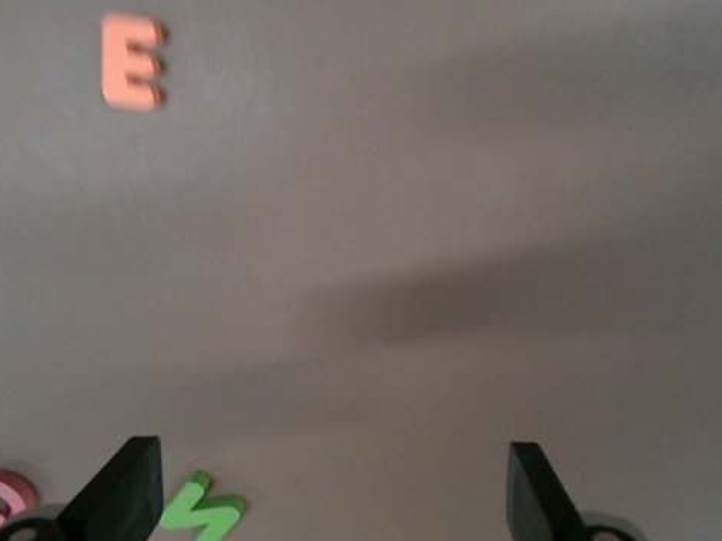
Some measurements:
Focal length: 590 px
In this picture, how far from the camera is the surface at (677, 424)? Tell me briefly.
26.0 cm, roughly.
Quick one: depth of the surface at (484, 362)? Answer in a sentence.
It's 25.6 cm away.
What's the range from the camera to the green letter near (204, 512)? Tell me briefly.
Maybe 28.1 cm.
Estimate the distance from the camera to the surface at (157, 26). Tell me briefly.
Somewhere near 21.6 cm.
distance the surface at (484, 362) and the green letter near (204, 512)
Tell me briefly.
About 14.9 cm apart.
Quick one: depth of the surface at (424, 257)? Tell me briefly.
Roughly 24.4 cm.
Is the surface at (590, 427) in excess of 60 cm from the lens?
no
